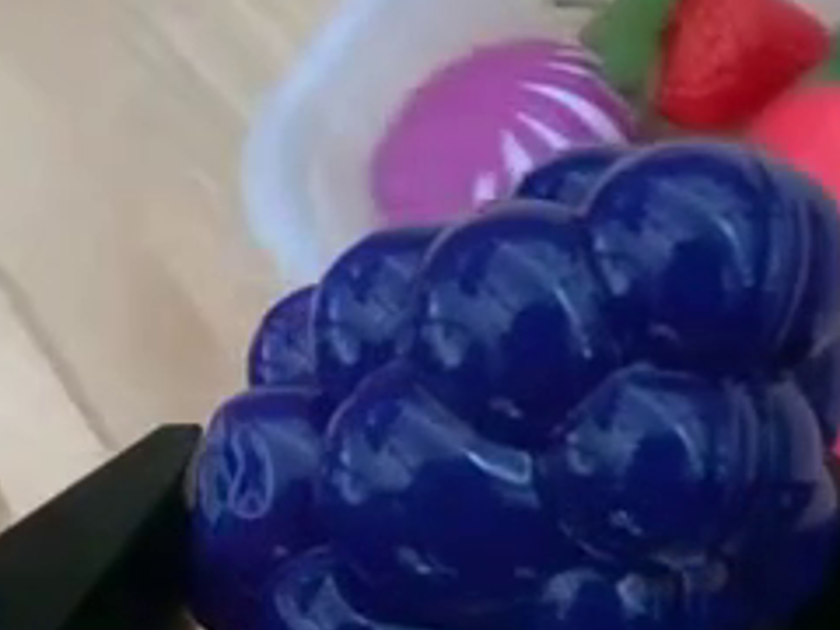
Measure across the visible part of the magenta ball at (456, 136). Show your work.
Real span: about 5.0 cm
Edge pixels: (369, 174), (600, 74)
Span in the image = sqrt((600 - 369)^2 + (174 - 74)^2) = 252 px
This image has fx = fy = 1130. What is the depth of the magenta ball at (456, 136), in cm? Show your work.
Depth = focal length * real span / span in the image = 1130 * 5.0 / 252 = 22.4 cm
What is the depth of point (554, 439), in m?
0.074
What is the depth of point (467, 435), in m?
0.075
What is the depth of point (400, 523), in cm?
7.5
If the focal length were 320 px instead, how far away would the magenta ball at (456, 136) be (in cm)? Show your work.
Depth = focal length * real span / span in the image = 320 * 5.0 / 252 = 6.3 cm
